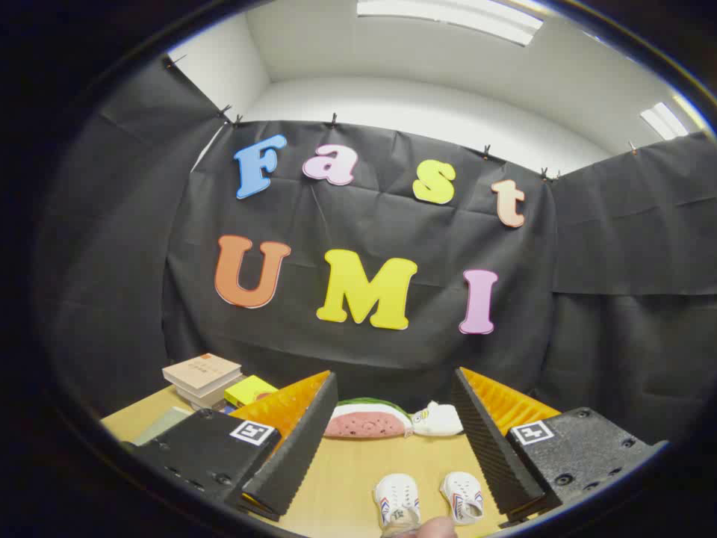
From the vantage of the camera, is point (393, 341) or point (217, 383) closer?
point (217, 383)

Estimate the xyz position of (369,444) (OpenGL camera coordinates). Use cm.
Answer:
(0.1, -57.6, -50.9)

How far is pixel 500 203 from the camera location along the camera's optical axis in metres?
0.966

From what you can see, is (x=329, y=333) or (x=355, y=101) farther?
(x=355, y=101)

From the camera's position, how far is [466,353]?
0.850 m

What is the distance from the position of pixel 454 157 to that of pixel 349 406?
127.4 centimetres

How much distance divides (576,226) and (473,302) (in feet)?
2.262

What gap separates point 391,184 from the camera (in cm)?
97.9

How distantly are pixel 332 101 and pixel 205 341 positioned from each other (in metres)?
1.604

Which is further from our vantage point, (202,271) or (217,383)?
(202,271)

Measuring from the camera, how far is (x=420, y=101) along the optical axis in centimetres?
112.4

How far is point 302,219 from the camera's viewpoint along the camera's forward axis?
0.955 metres

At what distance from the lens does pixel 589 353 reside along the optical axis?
0.537 meters

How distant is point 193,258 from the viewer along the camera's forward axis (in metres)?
0.888

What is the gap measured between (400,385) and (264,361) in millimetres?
542

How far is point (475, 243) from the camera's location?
3.070ft

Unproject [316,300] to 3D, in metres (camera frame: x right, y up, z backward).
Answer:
(-0.161, -0.135, -0.891)

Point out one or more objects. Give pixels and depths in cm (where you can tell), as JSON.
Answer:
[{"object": "light wooden table", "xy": [355, 471]}, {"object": "small white soft toy", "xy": [438, 419], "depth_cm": 55.3}, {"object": "watermelon-slice plush", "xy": [367, 419], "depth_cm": 54.4}, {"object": "yellow box", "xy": [250, 388], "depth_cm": 59.5}]
